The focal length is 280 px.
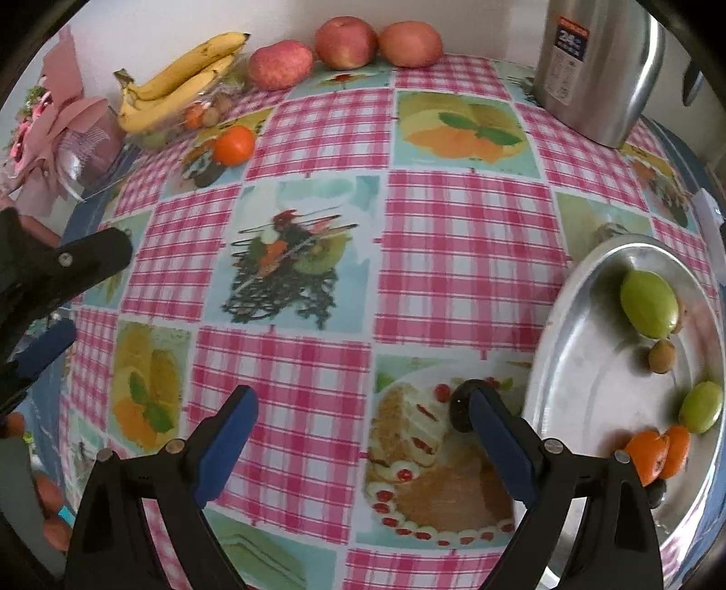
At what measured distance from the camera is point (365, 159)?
183mm

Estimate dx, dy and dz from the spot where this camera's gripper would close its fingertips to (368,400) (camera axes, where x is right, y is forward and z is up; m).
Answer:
(0.002, 0.011, -0.010)

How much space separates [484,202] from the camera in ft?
0.521

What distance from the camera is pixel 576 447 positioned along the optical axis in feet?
0.361

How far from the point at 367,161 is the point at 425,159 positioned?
4.2cm

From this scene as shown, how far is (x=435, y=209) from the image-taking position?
0.163m

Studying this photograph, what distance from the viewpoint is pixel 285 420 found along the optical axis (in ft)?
0.471

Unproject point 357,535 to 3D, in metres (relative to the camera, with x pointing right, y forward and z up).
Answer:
(-0.003, 0.118, -0.124)

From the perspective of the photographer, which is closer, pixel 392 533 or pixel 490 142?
pixel 392 533

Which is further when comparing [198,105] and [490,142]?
[198,105]

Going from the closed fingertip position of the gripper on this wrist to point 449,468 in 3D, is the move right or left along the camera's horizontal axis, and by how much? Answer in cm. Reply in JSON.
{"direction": "right", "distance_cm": 4.4}

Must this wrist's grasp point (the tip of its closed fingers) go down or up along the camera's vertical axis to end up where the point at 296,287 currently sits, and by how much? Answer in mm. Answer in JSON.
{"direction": "up", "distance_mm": 51}

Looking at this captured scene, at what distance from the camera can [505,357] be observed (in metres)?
0.133

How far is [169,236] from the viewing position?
0.202m

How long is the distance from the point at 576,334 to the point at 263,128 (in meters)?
0.306

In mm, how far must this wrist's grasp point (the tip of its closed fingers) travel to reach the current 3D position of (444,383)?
42

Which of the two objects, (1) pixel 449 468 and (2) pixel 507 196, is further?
(2) pixel 507 196

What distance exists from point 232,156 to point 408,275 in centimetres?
17.9

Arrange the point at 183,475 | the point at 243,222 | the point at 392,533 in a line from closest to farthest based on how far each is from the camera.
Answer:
the point at 183,475 → the point at 392,533 → the point at 243,222

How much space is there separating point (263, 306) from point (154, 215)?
190 mm

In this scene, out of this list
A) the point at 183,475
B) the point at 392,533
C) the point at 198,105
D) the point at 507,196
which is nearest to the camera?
the point at 183,475

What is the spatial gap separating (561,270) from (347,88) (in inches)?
10.22

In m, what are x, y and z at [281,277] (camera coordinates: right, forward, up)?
(-0.051, 0.168, 0.021)

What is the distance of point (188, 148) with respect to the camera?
0.241m

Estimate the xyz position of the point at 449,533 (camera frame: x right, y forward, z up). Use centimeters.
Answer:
(4.8, 11.1, -12.1)

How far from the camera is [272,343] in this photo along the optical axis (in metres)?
0.157

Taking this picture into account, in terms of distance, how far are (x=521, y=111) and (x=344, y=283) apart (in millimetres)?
237
